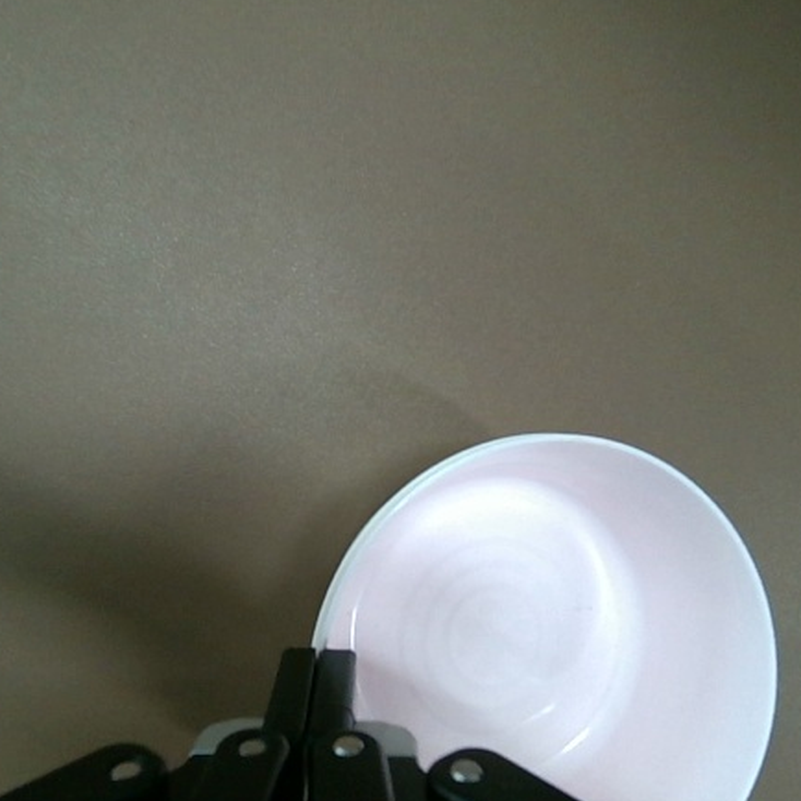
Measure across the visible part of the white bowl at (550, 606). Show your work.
Physical size: about 10.2 cm
Edges: (354, 544), (775, 694)
Apparent size = sqrt((775 - 354)^2 + (694 - 544)^2) = 447 px
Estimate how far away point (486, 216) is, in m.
0.22
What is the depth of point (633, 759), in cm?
18.0
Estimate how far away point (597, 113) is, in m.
0.23
